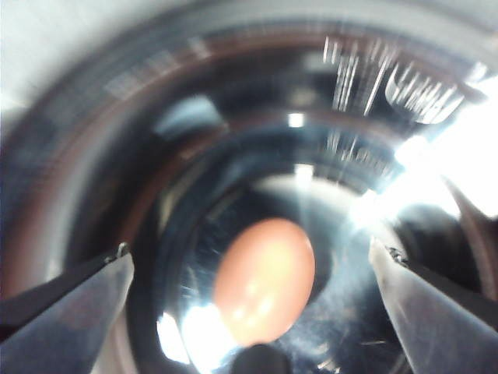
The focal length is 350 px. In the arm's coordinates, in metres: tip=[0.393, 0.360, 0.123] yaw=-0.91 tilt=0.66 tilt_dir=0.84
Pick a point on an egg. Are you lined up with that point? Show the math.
Egg: at (264, 280)
Going straight down, the gripper lands at: (260, 257)
Offset right in the picture: about 0.001 m
Offset up in the picture: about -0.010 m
Picture right, in the arm's axes = (cos(yaw), sin(yaw)) = (cos(-0.91), sin(-0.91)) = (0.614, -0.790)
Picture up, in the arm's axes = (-sin(yaw), cos(yaw)) = (0.790, 0.614)
Move = offset right * picture right + offset up * picture up = 0.001 * (0.614, -0.790) + (-0.010) * (0.790, 0.614) = (-0.007, -0.007) m
New position = tip + move = (0.393, 0.360) + (-0.007, -0.007) = (0.386, 0.353) m
Length of the move = sqrt((-0.007)^2 + (-0.007)^2) = 0.010 m
Lined up (within 0.02 m)? 0.010 < 0.02, so yes
